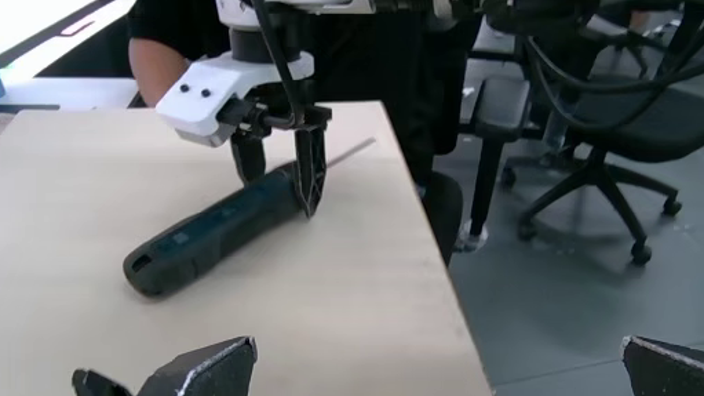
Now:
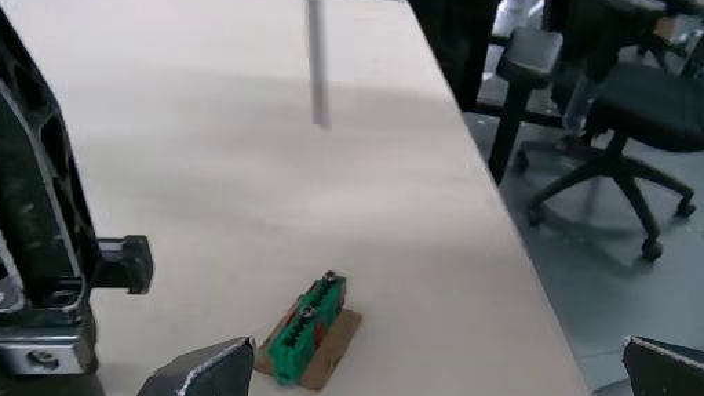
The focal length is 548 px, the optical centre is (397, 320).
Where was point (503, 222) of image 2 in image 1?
[468, 350]
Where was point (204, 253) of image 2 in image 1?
out of view
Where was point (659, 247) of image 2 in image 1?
[648, 251]
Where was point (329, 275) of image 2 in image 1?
out of view
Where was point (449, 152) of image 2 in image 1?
[424, 278]
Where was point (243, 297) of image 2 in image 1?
out of view
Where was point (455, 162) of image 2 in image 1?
[429, 288]
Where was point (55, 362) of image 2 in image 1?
out of view
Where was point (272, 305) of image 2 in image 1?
out of view
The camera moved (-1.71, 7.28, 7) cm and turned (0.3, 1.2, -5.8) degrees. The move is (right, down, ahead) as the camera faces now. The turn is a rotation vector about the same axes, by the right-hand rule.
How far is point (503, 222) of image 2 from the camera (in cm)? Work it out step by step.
In image 1: (468, 350)
Lens distortion: small
Corrected for the turn = (468, 350) rotated by (-0.3, -1.2, 5.8) degrees = (453, 359)
Shift in y = 359 - 222 = 137 px
Pixels from centre = 359 - 320 = 39 px
Depth = (focal length * move down - pixels from centre * move ahead) / shift = (548 * 7.28 - 39 * 7) / 137 = (3989.44 - 273) / 137 = 3716.44 / 137 = 27.1 cm
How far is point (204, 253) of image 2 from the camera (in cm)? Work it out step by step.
In image 1: out of view, so can't triangulate
Estimated depth ~ 23.1 cm
